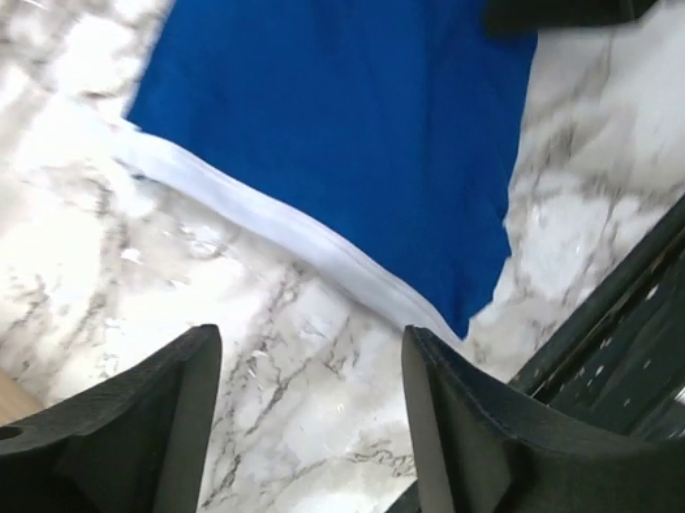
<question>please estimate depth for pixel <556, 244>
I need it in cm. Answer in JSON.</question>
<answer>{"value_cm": 25.9}</answer>
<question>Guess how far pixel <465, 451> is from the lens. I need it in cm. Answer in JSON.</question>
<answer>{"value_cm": 8.5}</answer>
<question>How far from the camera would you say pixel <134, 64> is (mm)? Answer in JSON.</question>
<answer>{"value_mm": 246}</answer>
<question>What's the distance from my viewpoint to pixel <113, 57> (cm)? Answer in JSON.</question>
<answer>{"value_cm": 24.6}</answer>
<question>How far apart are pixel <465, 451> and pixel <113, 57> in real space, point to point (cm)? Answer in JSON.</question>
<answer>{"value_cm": 24.4}</answer>
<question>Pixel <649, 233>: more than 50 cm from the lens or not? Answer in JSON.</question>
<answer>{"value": false}</answer>
